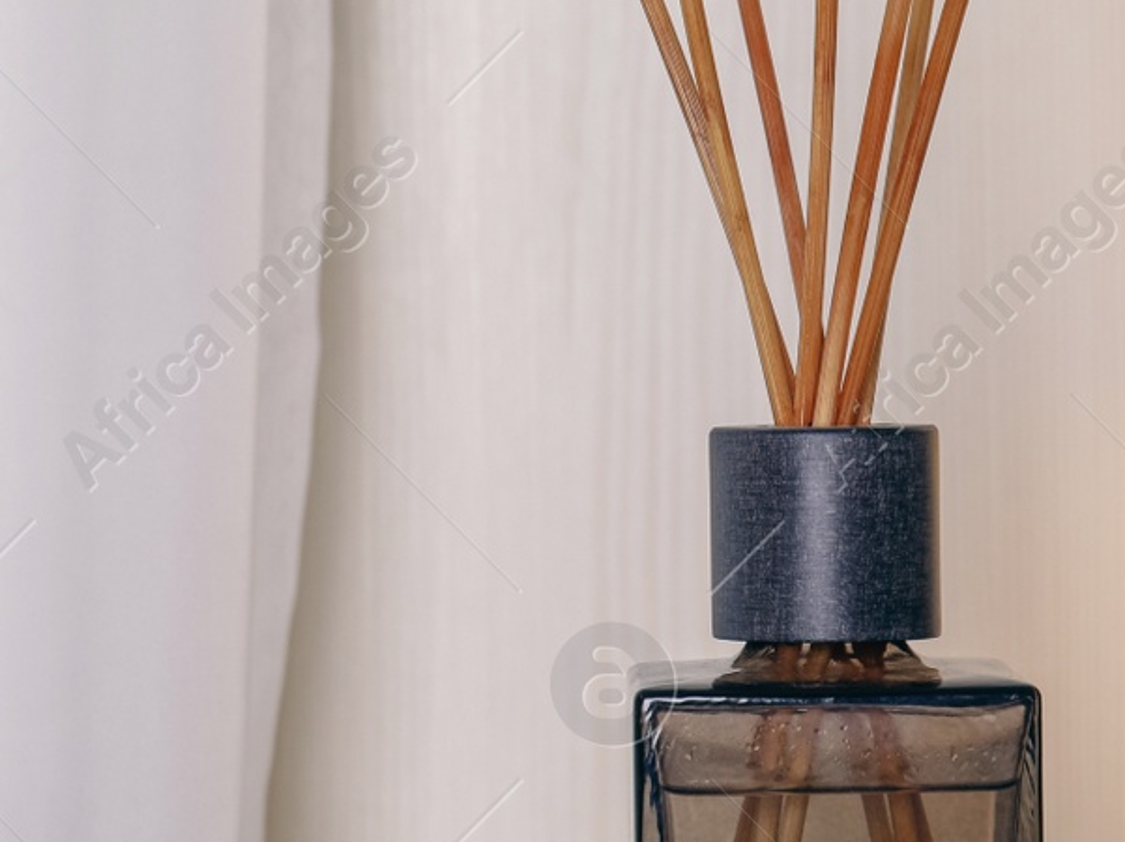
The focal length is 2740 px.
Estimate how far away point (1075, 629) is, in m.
0.624
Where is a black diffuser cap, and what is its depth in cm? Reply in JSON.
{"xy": [822, 536], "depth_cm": 46.2}
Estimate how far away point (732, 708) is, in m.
0.453
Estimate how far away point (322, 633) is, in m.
0.634
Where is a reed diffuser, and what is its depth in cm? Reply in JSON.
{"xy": [824, 539], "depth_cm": 46.2}
